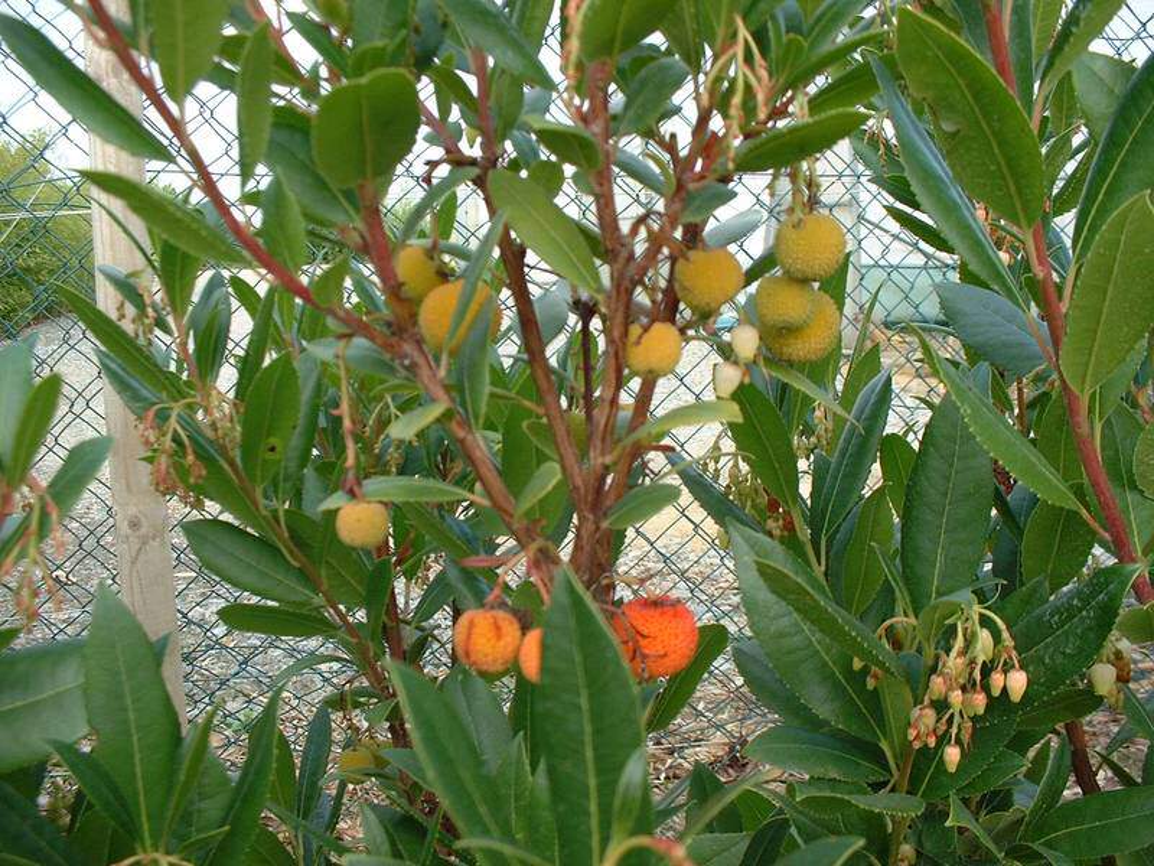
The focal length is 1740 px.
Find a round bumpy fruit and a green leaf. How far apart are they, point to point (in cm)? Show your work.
Round bumpy fruit: pixel (657, 635), depth ≈ 48.4 cm
Green leaf: pixel (130, 712), depth ≈ 46.4 cm
Difference across the image ≈ 14.3 cm
Depth difference = 48.4 − 46.4 = 2.0 cm
Straight-line distance = √(difference across the image² + depth difference²) = √(14.3² + 2.0²) = 14.4 cm
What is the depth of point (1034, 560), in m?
0.561
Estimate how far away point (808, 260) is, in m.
0.493
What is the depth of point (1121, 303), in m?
0.479
